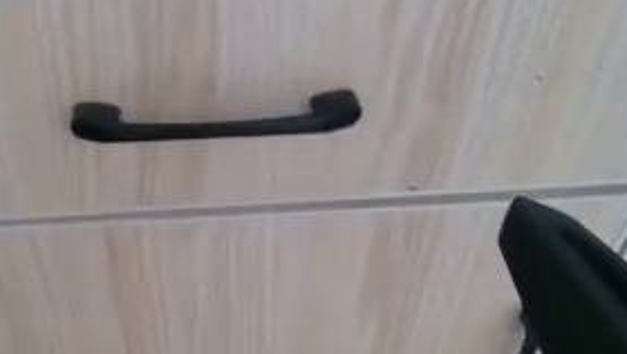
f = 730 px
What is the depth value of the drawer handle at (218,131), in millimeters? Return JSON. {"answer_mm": 318}
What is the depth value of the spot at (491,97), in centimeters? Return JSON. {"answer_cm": 35.9}
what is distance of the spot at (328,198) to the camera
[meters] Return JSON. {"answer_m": 0.387}
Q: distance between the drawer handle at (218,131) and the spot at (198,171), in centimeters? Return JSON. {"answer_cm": 4.4}
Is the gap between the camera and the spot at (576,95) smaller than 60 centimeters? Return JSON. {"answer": true}
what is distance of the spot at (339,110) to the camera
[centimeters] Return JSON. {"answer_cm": 32.4}
